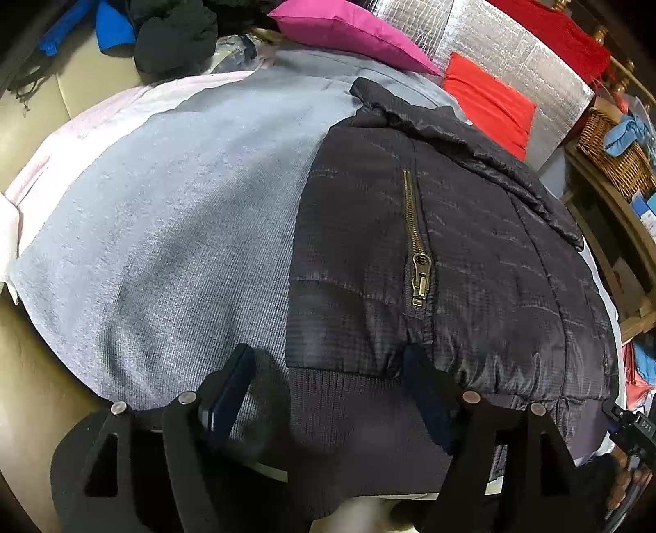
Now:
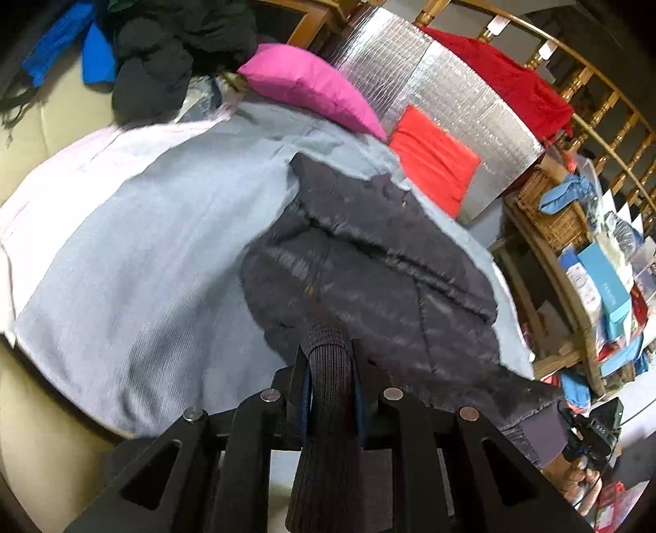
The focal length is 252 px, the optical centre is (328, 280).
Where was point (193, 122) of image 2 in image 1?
[228, 72]
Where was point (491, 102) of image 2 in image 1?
[532, 45]
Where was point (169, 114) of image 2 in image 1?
[200, 66]
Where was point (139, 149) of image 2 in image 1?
[170, 96]
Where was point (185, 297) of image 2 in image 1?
[219, 192]
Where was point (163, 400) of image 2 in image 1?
[164, 341]
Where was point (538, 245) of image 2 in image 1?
[608, 192]
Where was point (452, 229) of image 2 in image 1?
hidden
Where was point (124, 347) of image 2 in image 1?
[119, 264]
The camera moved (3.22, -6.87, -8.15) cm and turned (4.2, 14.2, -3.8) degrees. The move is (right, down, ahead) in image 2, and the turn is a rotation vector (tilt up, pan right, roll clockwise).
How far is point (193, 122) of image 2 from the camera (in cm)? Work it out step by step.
In image 1: (228, 72)
Lens distortion: too large to triangulate
Depth: about 39.5 cm
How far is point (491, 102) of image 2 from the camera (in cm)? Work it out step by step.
In image 1: (532, 45)
Lens distortion: too large to triangulate
Depth: about 67.9 cm
